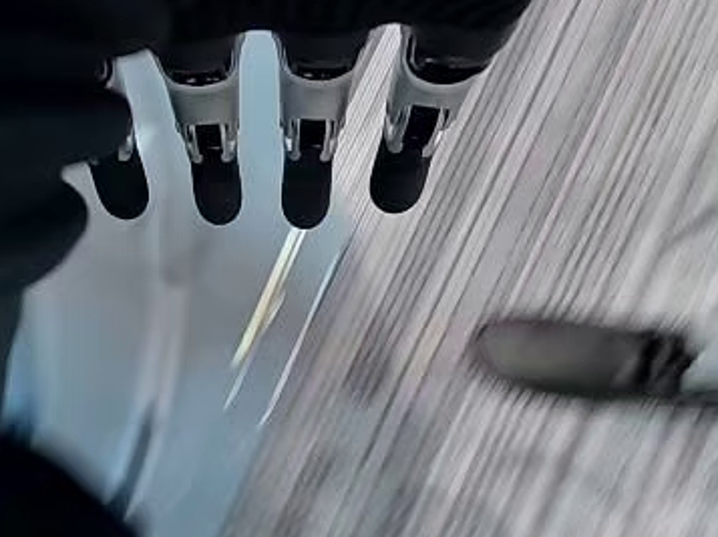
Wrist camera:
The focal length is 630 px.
Q: Estimate the distance between the camera and the spot at pixel (574,175).
A: 0.516 m or so.
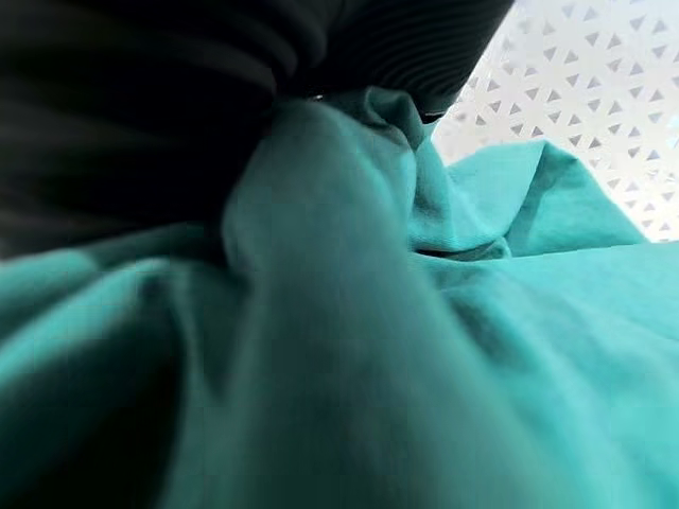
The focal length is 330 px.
Q: Estimate the distance between the camera and the spot at pixel (46,192).
A: 0.063 m or so.
